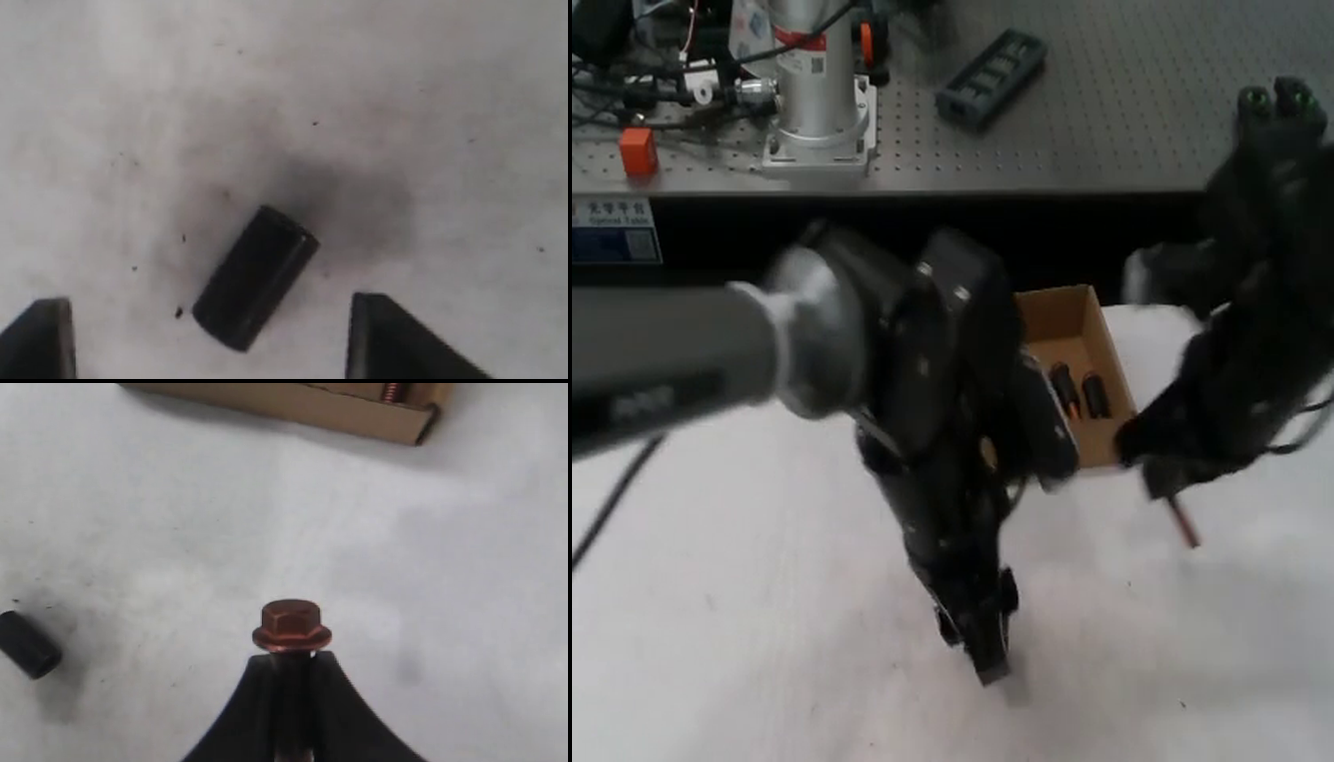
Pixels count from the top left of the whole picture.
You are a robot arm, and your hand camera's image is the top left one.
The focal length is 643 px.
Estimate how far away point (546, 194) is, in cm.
15.6
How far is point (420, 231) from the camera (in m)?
0.16
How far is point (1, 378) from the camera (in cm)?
8.6
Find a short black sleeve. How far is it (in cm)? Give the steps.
Pixel: (256, 276)
Edges: (214, 336), (293, 221)
Size in pixels = sqrt((293 - 214)^2 + (336 - 221)^2) = 140 px
Physical size ≈ 3.4 cm
Distance = focal length * physical size / size in pixels = 643 * 3.4 / 140 = 15.6 cm
